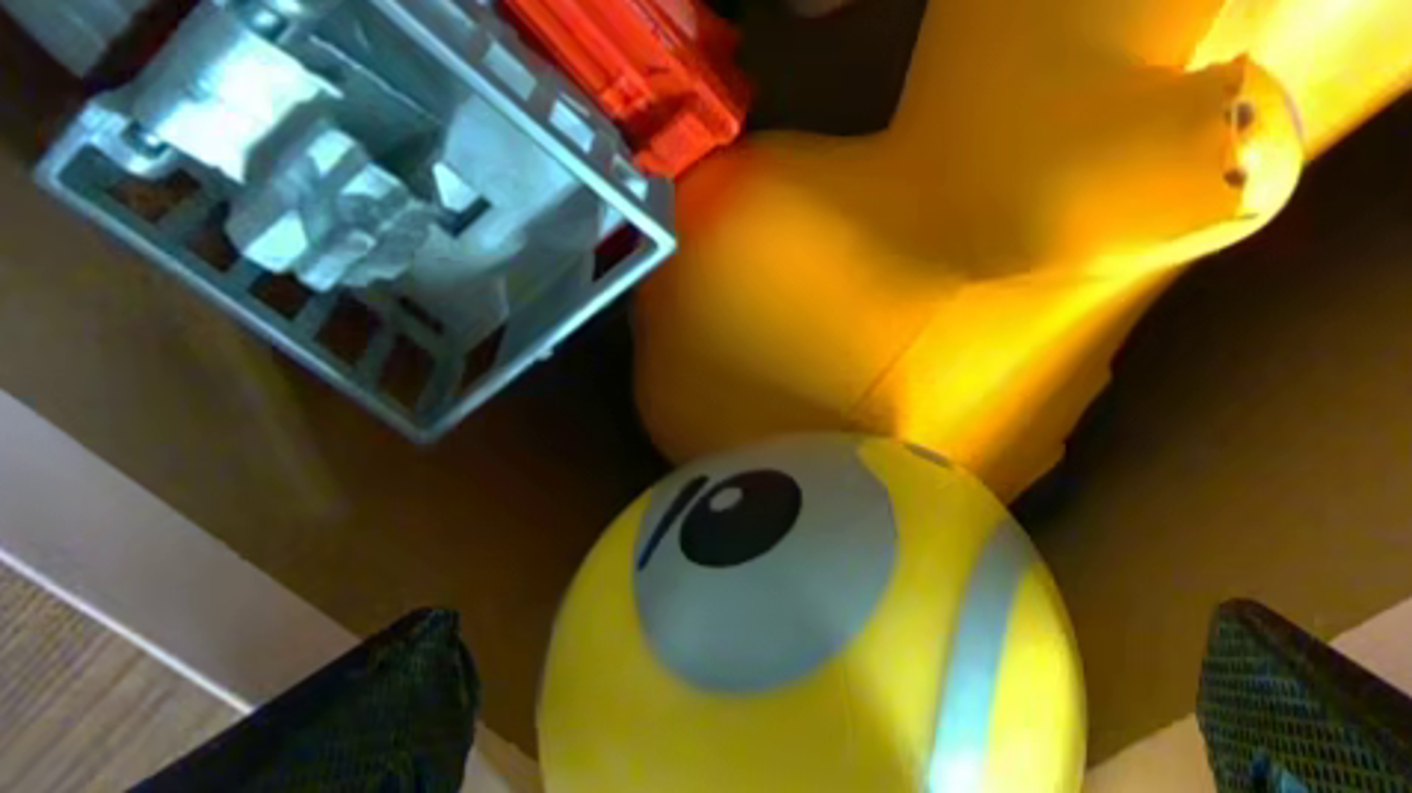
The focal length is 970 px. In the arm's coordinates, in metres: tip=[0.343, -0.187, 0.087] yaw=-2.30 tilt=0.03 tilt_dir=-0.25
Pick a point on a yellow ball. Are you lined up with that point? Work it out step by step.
Yellow ball: pixel (818, 684)
Spot straight below the gripper: (834, 655)
Offset right in the picture: about -0.002 m
Offset up in the picture: about 0.004 m
Picture right, in the arm's axes = (cos(yaw), sin(yaw)) = (cos(-2.30), sin(-2.30)) = (-0.666, -0.746)
Picture up, in the arm's axes = (-sin(yaw), cos(yaw)) = (0.746, -0.666)
Move = offset right * picture right + offset up * picture up = -0.002 * (-0.666, -0.746) + 0.004 * (0.746, -0.666) = (0.004, -0.001) m
Target = tip + move = (0.343, -0.187) + (0.004, -0.001) = (0.347, -0.188) m
Distance to move = sqrt(0.004^2 + (-0.001)^2) = 0.004 m
Lined up (within 0.02 m)? 0.004 < 0.02, so yes
